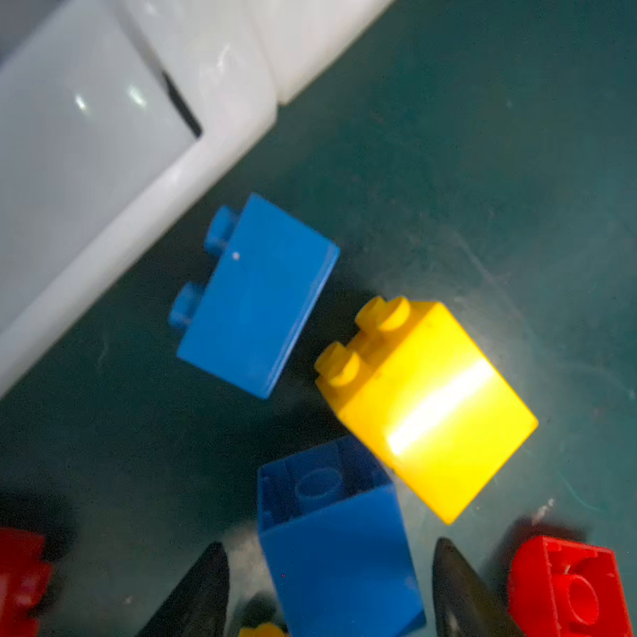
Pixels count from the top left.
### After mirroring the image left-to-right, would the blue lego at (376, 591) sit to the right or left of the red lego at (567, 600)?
Right

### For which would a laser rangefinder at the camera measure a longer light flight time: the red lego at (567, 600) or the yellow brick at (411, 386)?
The red lego

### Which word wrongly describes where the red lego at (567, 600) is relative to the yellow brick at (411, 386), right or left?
Left

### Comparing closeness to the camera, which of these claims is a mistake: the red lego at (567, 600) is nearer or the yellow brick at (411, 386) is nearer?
The red lego is nearer

